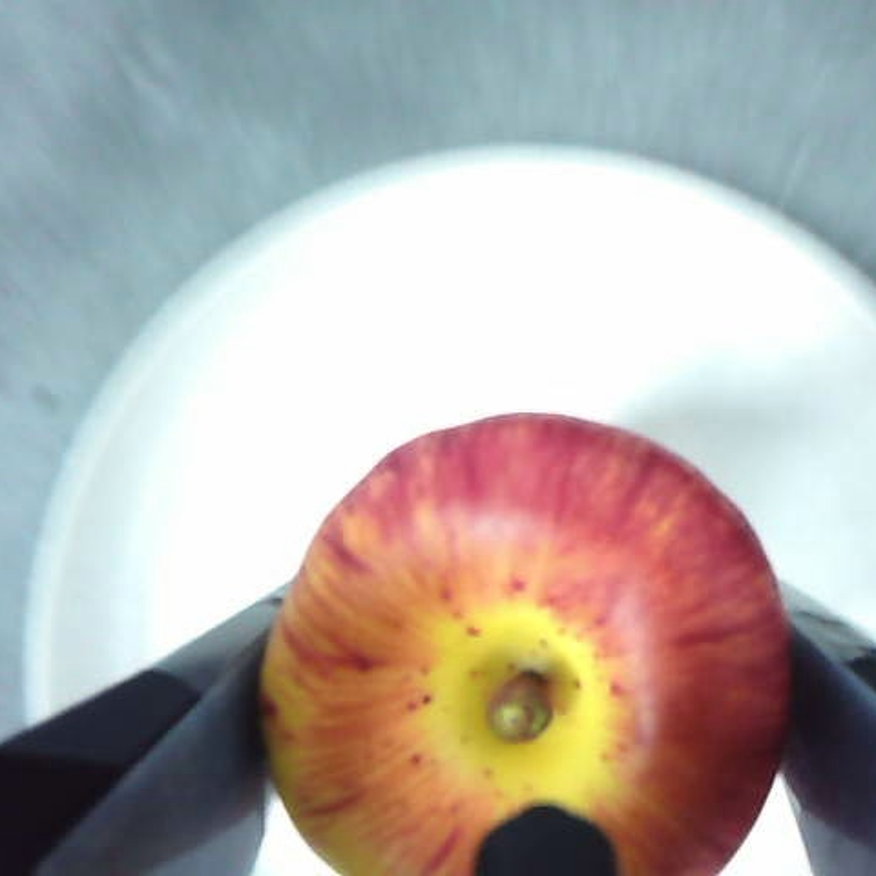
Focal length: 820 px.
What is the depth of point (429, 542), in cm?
9.1
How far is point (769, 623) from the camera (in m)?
0.097
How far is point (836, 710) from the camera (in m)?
0.100
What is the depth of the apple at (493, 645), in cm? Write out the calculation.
True size ~ 6.2 cm
Endpoints: (269, 645), (787, 645)
Size in pixels = 787 - 269 = 518 px
Depth = focal length * true size / size in pixels = 820 * 6.2 / 518 = 9.8 cm
